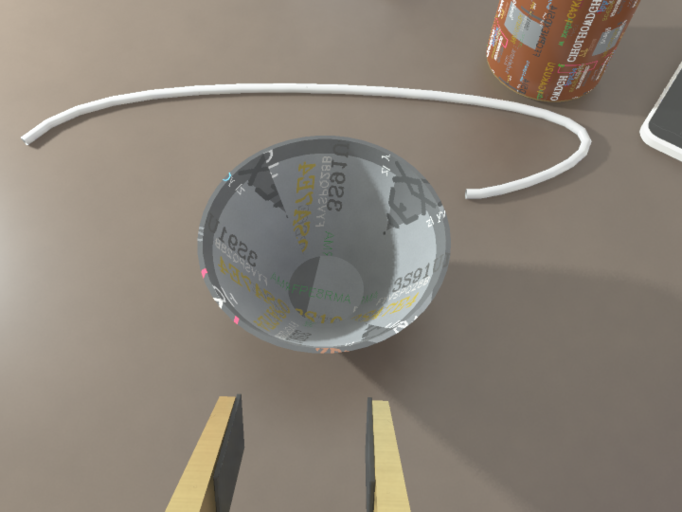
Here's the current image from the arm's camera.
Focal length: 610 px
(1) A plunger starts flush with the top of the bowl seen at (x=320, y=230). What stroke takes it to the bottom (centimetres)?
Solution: Approximately 5.4 centimetres.
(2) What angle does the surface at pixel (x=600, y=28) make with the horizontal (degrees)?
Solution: Approximately 90 degrees.
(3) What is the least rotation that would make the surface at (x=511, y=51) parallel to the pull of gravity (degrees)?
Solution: Approximately 0 degrees.
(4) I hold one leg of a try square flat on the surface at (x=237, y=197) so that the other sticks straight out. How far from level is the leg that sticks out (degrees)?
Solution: Approximately 28 degrees.
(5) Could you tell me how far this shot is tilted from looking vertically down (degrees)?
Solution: Approximately 29 degrees.
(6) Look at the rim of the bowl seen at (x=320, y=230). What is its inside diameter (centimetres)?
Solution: Approximately 10.5 centimetres.
